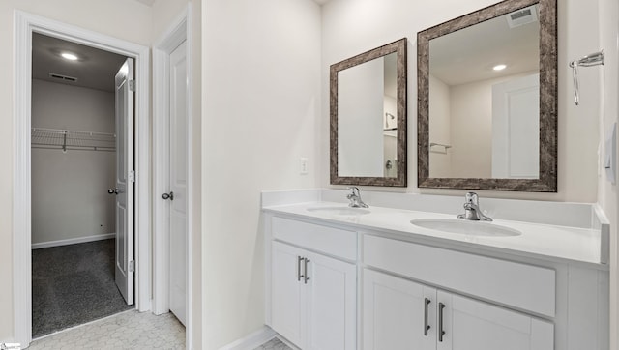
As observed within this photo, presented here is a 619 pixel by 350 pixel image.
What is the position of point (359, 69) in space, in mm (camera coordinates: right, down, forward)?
(358, -762, 2010)

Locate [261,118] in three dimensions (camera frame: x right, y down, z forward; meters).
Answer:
(-0.32, -0.37, 1.84)

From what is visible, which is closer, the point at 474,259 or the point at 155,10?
the point at 474,259

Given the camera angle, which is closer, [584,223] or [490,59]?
[584,223]

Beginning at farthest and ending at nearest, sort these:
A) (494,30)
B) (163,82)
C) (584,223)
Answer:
(163,82), (494,30), (584,223)

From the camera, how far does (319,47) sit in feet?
7.36

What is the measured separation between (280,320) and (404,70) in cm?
173

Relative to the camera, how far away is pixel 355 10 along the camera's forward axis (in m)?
2.01

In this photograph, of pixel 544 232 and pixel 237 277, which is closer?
pixel 544 232

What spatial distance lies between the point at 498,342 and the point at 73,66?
187 inches

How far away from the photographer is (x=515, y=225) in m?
1.25

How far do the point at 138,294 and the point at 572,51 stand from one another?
304cm

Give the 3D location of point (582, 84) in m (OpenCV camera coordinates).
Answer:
(1.14, -0.38, 1.16)

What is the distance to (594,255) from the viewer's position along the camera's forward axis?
785mm

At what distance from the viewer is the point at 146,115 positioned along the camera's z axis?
221cm

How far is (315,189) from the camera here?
7.20 feet

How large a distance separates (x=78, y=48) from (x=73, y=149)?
77.6 inches

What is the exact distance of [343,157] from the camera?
210 centimetres

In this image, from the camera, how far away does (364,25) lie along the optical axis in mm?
1965

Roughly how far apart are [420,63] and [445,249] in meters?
1.15

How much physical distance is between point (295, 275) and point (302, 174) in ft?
2.51

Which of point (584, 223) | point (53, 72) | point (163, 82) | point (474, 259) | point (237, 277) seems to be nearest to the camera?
point (474, 259)

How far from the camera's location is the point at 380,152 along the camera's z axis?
1.89 meters
